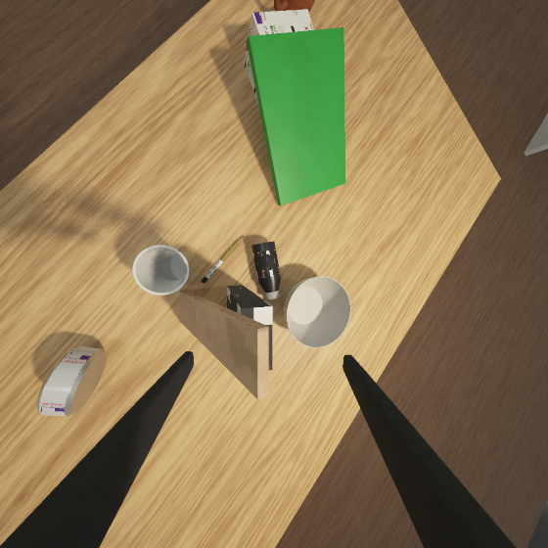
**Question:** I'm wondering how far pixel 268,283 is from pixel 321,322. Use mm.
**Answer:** 160 mm.

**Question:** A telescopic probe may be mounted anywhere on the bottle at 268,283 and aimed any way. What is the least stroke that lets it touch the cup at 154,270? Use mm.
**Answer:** 114 mm.

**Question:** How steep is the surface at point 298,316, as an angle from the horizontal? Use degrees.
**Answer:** 1°.

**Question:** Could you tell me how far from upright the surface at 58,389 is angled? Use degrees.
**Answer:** 76°.

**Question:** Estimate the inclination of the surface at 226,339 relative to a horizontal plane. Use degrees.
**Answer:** 69°.

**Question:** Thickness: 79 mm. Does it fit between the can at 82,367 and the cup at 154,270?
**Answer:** Yes.

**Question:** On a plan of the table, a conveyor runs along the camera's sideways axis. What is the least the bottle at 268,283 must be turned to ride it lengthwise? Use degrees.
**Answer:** 80°.

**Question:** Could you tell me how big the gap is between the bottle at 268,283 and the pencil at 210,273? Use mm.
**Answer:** 23 mm.

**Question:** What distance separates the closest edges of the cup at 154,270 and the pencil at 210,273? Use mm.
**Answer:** 26 mm.

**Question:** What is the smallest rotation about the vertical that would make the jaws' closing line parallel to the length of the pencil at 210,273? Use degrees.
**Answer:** 51°.

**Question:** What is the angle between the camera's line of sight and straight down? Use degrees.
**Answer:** 18°.

